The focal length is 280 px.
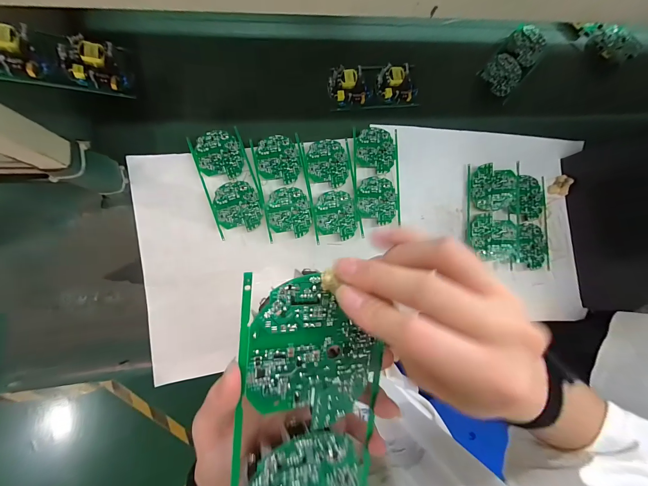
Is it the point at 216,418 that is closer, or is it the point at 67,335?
the point at 216,418

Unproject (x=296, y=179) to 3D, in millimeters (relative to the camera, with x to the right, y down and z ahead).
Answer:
(-55, -125, 546)

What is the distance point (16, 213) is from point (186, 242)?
0.915 feet

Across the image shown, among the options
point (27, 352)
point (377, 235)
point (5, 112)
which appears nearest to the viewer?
point (377, 235)

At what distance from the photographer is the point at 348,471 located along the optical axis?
0.624 ft

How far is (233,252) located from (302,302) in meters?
0.403

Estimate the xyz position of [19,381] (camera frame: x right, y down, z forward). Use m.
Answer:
(-0.517, 0.235, 0.472)

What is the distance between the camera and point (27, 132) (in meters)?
0.314

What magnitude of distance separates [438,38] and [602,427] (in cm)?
75.2

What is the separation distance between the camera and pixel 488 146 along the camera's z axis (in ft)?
2.352

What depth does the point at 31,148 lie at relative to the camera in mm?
317

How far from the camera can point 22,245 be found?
1.588ft

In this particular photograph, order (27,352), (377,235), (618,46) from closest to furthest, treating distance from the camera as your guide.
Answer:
(377,235), (27,352), (618,46)

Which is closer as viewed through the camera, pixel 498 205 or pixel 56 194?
pixel 56 194

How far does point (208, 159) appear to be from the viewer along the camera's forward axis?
0.519m

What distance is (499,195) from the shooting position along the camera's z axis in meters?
0.573

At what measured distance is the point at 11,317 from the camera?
47.7cm

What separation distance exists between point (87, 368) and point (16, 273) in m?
0.205

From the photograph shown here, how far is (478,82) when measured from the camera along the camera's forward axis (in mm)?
642

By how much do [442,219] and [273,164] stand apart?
14.57 inches

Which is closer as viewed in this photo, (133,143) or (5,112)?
(5,112)

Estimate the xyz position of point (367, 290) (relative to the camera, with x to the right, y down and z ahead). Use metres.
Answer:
(0.021, 0.023, 0.134)

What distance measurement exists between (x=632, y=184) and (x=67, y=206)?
1430 mm
